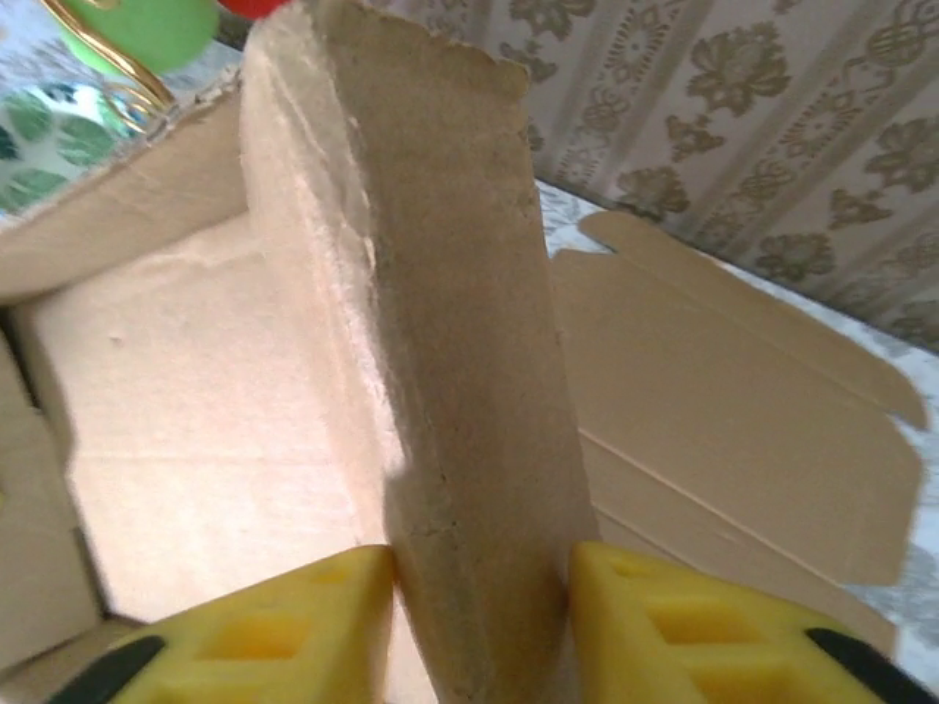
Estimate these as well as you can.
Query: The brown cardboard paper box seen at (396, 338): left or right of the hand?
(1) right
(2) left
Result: (2) left
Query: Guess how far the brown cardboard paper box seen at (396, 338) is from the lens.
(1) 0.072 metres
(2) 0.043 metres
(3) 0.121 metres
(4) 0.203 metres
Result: (1) 0.072 metres
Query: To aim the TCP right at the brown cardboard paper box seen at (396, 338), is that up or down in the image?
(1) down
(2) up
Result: (2) up
